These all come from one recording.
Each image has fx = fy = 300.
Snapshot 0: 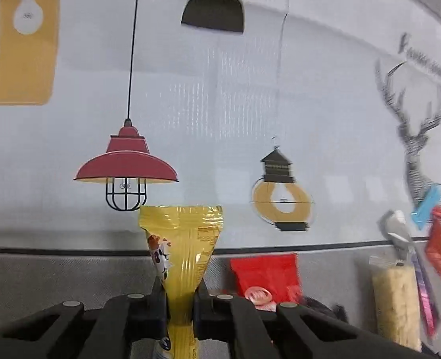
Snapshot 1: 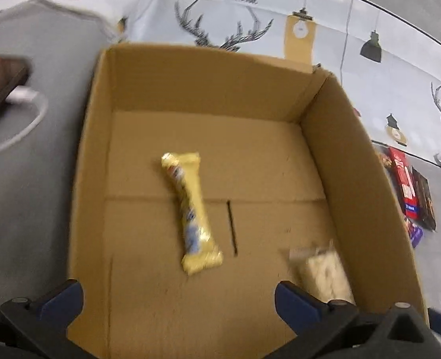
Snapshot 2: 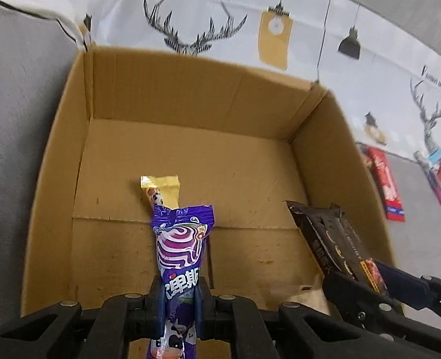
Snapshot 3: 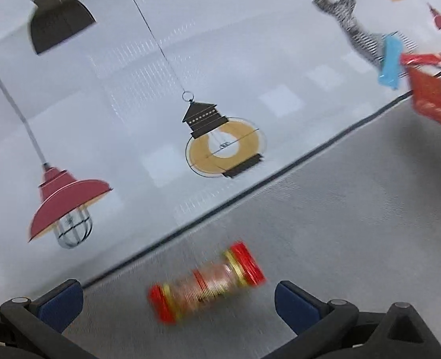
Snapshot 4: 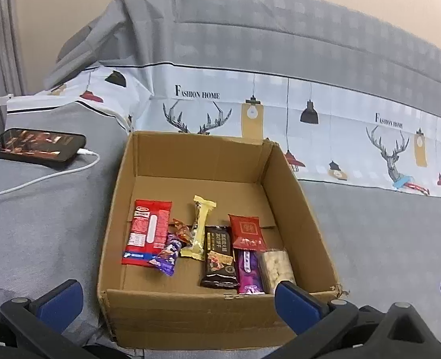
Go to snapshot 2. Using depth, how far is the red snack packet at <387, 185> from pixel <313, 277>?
25.7 centimeters
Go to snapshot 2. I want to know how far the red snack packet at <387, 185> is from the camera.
45.0 centimeters
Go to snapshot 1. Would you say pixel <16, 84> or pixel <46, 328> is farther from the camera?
pixel <16, 84>
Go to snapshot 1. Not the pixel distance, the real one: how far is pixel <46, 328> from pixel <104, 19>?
34.4 centimeters
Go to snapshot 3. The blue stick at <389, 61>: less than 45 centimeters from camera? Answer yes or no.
yes
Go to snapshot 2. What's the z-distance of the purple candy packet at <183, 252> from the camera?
14.2 centimeters
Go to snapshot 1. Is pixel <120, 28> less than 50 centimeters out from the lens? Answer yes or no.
yes
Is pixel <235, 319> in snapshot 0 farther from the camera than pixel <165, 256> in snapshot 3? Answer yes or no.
no
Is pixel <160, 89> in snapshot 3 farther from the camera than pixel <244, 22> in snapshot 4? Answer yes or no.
no
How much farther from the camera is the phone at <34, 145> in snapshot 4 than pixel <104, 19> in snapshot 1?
7.4 centimeters
